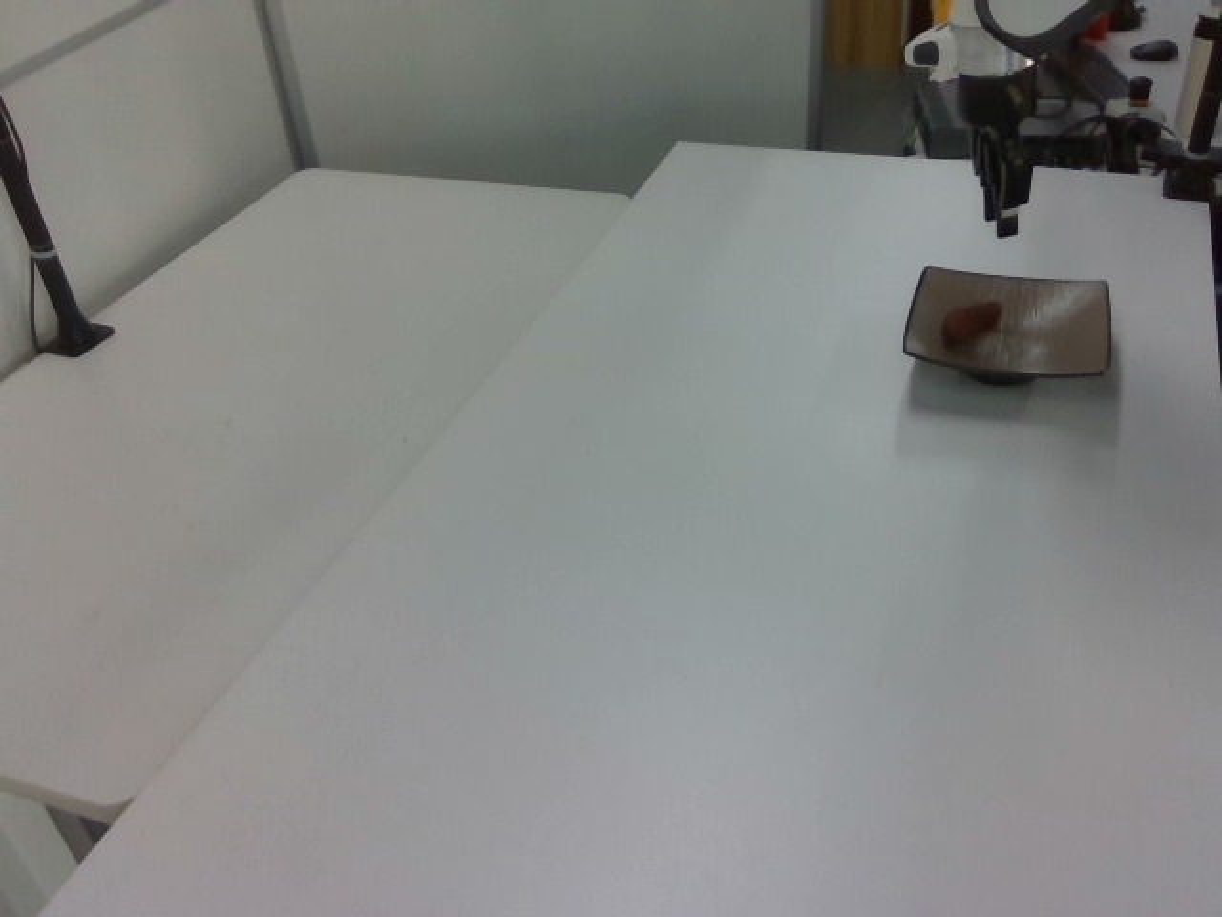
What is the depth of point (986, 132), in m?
1.21
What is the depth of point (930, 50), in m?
1.17
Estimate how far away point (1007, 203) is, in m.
1.20
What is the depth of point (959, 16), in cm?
112.3
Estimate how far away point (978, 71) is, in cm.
113.7
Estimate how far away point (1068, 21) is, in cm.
97.7
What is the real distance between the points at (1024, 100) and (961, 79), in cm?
6.6
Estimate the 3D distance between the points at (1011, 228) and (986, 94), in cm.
15.3
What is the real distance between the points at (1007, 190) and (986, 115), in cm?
7.7
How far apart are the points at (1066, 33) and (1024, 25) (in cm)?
3.5
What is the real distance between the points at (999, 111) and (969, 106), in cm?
3.2
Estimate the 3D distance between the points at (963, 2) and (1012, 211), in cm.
22.4
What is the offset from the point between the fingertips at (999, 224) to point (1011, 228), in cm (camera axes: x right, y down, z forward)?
0.1, 1.1, -3.3
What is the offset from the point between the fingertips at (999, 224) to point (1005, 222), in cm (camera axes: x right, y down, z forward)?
-0.7, 0.6, -3.9
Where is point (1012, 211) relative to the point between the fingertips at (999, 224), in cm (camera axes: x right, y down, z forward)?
-0.1, -0.5, -4.6
